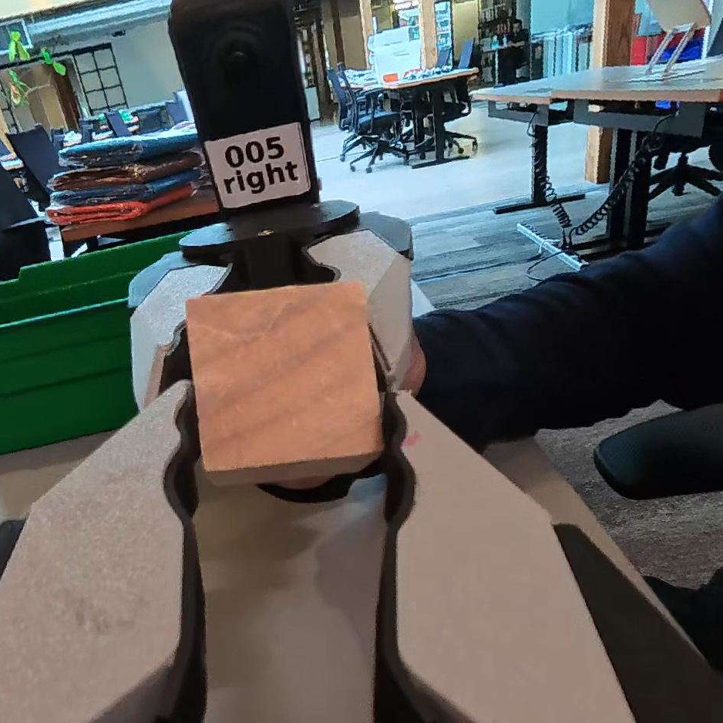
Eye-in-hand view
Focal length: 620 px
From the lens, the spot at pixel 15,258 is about 216.4cm away.
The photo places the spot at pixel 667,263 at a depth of 42.2cm.
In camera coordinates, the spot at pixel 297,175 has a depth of 27.5cm.
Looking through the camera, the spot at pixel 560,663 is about 7.1cm away.
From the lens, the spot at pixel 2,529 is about 8.3cm away.
